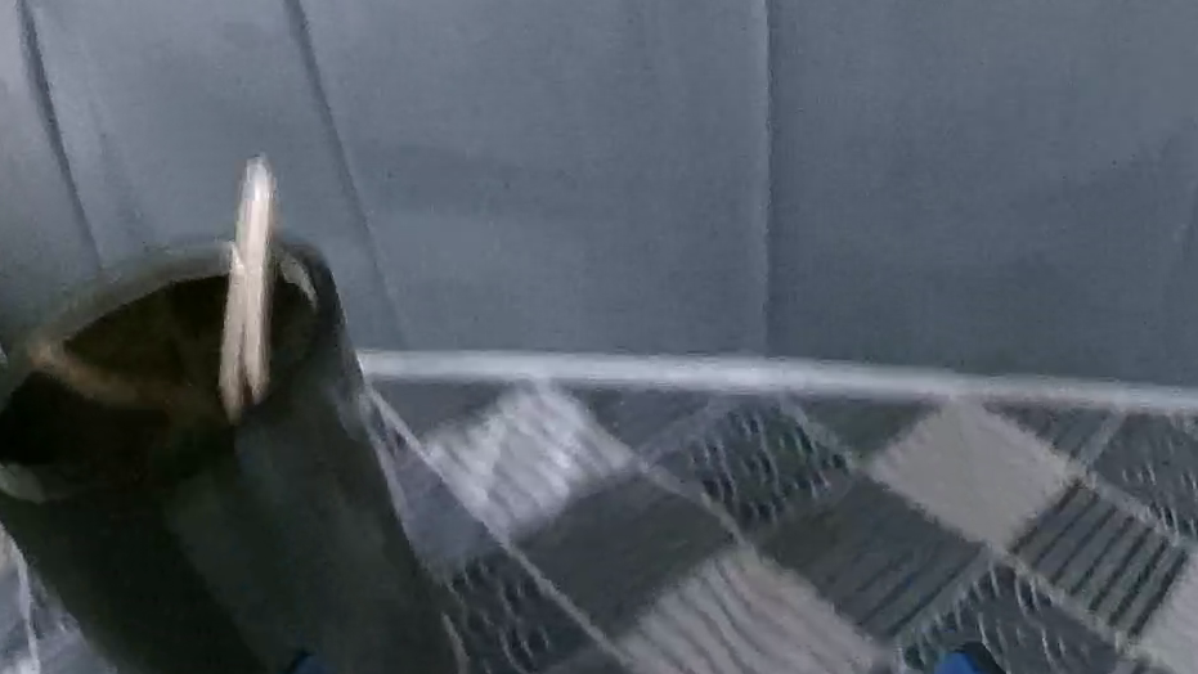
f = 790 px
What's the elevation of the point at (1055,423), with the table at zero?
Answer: 0 mm
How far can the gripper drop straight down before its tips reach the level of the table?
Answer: 131 mm
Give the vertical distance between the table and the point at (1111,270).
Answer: 80 mm
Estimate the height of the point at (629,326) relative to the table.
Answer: 30 mm
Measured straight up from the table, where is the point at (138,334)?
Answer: 145 mm
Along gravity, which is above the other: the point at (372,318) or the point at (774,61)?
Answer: The point at (774,61)
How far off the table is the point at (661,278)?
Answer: 59 mm
